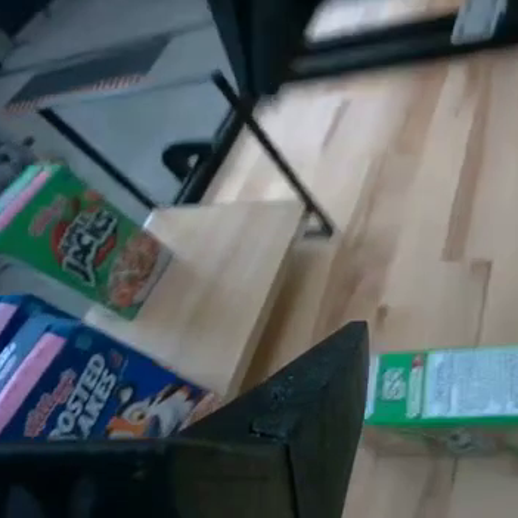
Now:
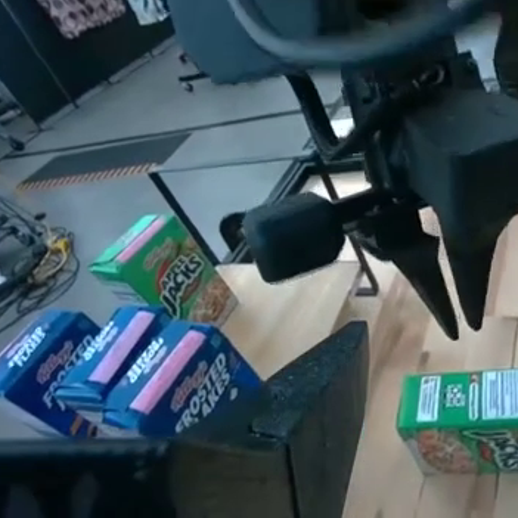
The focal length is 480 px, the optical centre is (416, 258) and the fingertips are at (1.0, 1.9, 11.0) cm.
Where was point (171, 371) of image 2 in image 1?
[20, 389]
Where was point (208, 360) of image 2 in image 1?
[77, 367]
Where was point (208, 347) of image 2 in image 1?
[73, 352]
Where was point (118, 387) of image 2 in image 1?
out of view
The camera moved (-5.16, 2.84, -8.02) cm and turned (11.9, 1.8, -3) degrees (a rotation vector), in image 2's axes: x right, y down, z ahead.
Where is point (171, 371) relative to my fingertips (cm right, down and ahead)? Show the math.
Same point in image 1: (20, 389)
Lens distortion: small
With the camera's turn undone = (20, 389) rotated by (-11.9, -1.8, 3) degrees = (-50, 485)
Shift in x = -50 - 171 = -221 px
Pixels from centre = -50 - 416 = -466 px
Depth = (focal length * move right - pixels from centre * move ahead) / shift = (480 * (-5.16) - (-466) * (-8.02)) / (-221) = (-2476.8 - 3737.32) / (-221) = -6214.12 / (-221) = 28.1 cm
Right of the camera = (x - centre x) * depth / focal length = (171 - 416) * 28.1 / 480 = -14.3 cm
Down from the camera = (y - centre y) * depth / focal length = (371 - 258) * 28.1 / 480 = 6.6 cm
From the fingertips = (right, down, depth) - fingertips = (-14.3, 6.6, 28.1) - (1.0, 1.9, 11.0) = (-15.3, 4.7, 17.1) cm
If I closed now, would that point be between the fingertips? no
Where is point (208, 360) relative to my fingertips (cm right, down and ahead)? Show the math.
Same point in image 1: (77, 367)
Lens distortion: small
With the camera's turn undone = (77, 367) rotated by (-11.9, -1.8, 3) degrees = (20, 462)
Shift in x = 20 - 208 = -188 px
Pixels from centre = 20 - 416 = -396 px
Depth = (focal length * move right - pixels from centre * move ahead) / shift = (480 * (-5.16) - (-396) * (-8.02)) / (-188) = (-2476.8 - 3175.92) / (-188) = -5652.72 / (-188) = 30.1 cm
Right of the camera = (x - centre x) * depth / focal length = (208 - 416) * 30.1 / 480 = -13.0 cm
Down from the camera = (y - centre y) * depth / focal length = (360 - 258) * 30.1 / 480 = 6.4 cm
From the fingertips = (right, down, depth) - fingertips = (-13.0, 6.4, 30.1) - (1.0, 1.9, 11.0) = (-14.0, 4.5, 19.1) cm
If I closed now, would that point be between the fingertips? no
